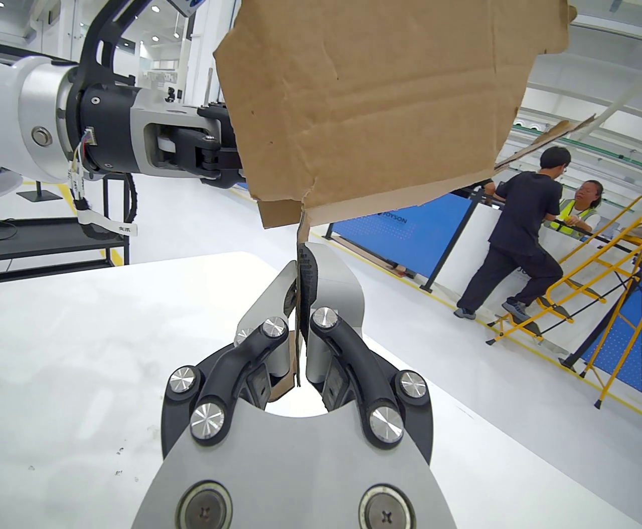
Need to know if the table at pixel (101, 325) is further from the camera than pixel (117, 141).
yes
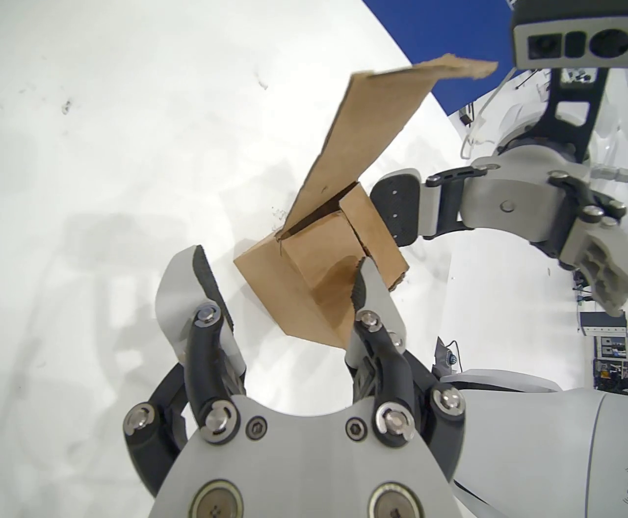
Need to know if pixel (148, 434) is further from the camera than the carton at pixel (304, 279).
no
